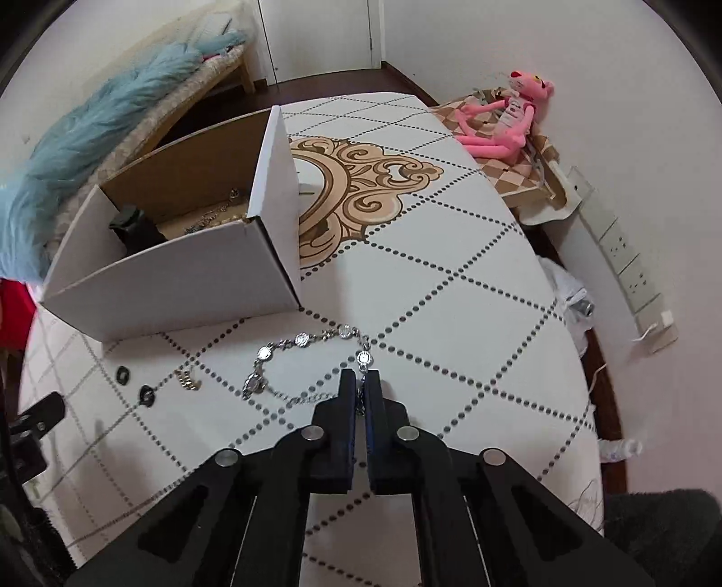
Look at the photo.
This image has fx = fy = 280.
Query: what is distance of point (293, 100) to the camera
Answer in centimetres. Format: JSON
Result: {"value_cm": 136.0}
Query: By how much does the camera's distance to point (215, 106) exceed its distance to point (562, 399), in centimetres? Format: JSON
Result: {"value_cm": 142.8}
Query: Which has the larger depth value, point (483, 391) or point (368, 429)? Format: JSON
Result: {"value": "point (483, 391)"}
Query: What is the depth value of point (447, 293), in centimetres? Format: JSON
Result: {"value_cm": 15.0}
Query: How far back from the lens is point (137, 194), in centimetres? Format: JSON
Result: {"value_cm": 16.5}
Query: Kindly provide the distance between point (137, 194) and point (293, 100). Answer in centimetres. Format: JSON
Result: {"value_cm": 171.3}
